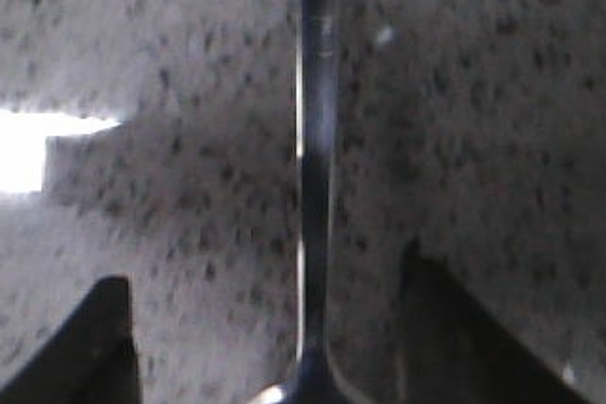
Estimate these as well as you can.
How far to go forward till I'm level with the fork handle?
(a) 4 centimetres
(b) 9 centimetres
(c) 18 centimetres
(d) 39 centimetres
(a)
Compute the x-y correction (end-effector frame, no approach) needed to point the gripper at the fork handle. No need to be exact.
1 centimetre right and 1 centimetre up.
